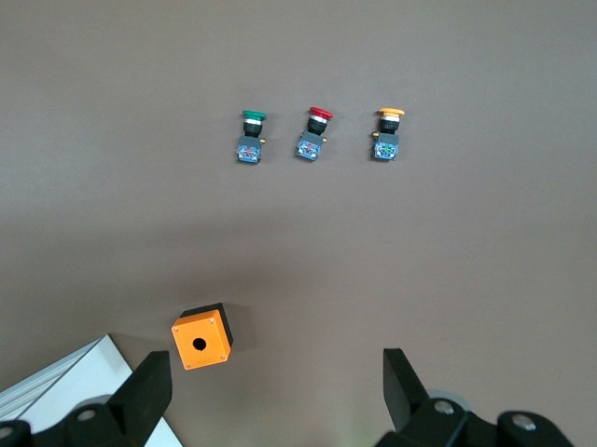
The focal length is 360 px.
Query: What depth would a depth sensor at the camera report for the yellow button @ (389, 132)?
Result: The yellow button @ (389, 132) sits about 566mm away.
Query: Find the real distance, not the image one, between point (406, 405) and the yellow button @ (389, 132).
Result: It's about 505mm.
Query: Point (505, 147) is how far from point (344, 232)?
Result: Estimated: 296mm.
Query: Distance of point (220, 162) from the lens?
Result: That's 587mm.
